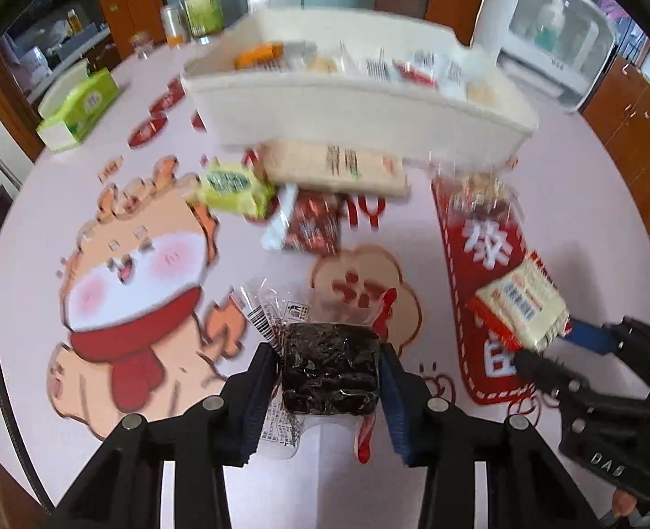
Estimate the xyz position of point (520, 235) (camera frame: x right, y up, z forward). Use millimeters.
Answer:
(189, 31, 223)

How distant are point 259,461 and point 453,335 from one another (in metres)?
0.158

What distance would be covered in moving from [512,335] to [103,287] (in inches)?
12.17

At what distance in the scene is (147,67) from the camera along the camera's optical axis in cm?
37.3

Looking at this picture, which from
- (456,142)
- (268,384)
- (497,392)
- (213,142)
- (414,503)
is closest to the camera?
(268,384)

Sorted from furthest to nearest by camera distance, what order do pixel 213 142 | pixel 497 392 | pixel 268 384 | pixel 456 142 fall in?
1. pixel 213 142
2. pixel 456 142
3. pixel 497 392
4. pixel 268 384

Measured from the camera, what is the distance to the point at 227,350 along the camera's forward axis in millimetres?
173

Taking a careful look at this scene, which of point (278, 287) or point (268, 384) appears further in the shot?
point (278, 287)

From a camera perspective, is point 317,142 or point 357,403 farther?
point 317,142

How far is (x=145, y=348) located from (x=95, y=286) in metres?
0.086

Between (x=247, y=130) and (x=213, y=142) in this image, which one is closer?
(x=247, y=130)

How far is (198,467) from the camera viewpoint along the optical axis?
1.86 inches

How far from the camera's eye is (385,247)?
209 millimetres

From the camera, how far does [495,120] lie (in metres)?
0.172

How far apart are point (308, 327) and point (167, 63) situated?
0.565 meters

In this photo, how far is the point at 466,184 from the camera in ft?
0.680

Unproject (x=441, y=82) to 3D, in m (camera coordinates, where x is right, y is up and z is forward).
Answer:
(0.123, 0.195, 0.235)

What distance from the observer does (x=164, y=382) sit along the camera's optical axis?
0.161 metres

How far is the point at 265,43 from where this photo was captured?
31.3 cm

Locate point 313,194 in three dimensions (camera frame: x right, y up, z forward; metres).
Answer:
(-0.008, 0.052, 0.206)

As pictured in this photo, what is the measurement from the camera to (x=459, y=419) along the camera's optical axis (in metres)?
0.065

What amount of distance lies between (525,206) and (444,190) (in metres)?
0.109

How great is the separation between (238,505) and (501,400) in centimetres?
20.2
